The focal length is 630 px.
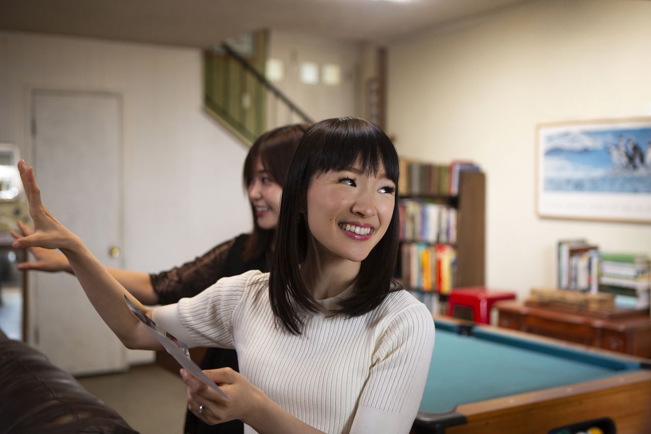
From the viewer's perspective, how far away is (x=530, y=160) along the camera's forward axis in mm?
4656

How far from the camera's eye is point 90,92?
506 centimetres

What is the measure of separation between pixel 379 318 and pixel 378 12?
4.20 meters

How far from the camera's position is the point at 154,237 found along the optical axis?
532 centimetres

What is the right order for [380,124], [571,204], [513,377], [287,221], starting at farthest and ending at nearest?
[380,124] → [571,204] → [513,377] → [287,221]

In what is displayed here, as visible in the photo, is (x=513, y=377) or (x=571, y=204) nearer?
(x=513, y=377)

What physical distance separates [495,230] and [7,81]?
3899mm

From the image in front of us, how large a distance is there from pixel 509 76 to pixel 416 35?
1.18 meters

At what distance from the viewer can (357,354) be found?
1.11m

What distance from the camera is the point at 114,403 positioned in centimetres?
445

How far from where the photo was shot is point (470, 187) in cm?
485

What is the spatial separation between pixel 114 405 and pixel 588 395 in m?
3.36

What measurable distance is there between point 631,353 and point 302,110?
13.2ft

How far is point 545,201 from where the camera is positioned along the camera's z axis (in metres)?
4.53

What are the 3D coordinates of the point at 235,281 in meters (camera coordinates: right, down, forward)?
(-0.19, 0.14, 1.35)

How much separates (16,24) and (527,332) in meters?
4.11

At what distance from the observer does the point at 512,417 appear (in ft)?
6.09

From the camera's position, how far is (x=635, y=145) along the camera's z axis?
3.89 meters

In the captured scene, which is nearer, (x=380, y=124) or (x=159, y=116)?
(x=159, y=116)

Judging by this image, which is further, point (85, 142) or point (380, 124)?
point (380, 124)

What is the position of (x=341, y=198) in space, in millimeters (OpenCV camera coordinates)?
(29, -34, 1132)

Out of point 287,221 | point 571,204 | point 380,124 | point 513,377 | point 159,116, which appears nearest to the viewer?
point 287,221

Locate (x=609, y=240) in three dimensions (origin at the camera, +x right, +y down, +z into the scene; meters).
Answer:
(1.84, 0.15, 4.10)
